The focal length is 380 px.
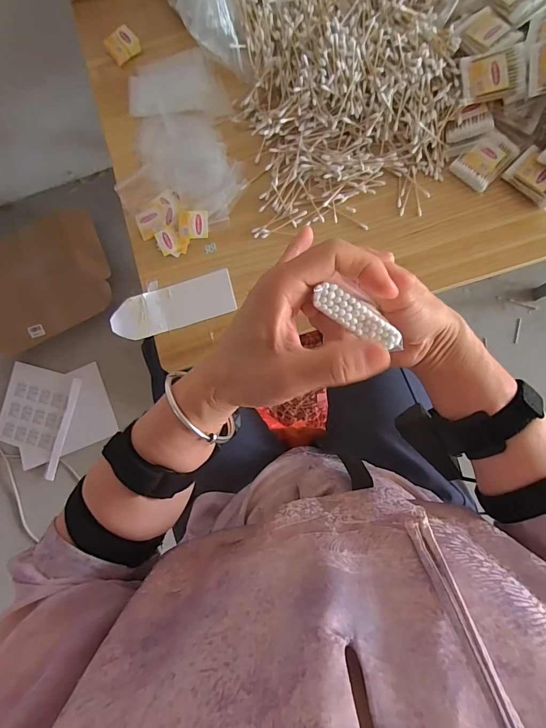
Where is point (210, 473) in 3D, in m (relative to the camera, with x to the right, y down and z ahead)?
(-0.083, 0.146, 0.511)

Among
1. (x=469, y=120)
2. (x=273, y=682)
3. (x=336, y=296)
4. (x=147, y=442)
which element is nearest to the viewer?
(x=273, y=682)

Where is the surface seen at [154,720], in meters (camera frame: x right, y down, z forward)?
(-0.050, 0.150, 0.161)

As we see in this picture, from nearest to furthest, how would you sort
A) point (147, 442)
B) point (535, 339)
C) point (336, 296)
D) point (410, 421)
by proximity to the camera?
1. point (336, 296)
2. point (147, 442)
3. point (410, 421)
4. point (535, 339)

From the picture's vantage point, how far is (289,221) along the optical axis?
548 mm

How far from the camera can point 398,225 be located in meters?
0.532

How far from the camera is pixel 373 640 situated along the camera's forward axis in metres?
0.171

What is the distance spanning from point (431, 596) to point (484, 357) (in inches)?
7.31

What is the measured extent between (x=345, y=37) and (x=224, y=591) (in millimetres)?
640

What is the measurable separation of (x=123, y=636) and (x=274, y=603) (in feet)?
0.296

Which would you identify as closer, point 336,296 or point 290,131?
point 336,296

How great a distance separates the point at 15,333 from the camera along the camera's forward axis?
3.599 feet

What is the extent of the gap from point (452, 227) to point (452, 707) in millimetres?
527

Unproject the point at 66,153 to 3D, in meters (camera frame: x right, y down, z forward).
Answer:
(-0.634, -0.647, 1.174)

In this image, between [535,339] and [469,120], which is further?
[535,339]

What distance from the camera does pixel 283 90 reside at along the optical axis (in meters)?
0.544

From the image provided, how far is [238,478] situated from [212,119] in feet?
1.732

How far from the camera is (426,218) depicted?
1.735ft

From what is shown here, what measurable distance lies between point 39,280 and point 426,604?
1218mm

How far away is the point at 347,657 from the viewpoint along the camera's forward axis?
0.160 metres

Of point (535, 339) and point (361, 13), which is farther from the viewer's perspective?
point (535, 339)

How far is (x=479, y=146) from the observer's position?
51.2 cm

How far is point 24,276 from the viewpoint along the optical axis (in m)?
1.104
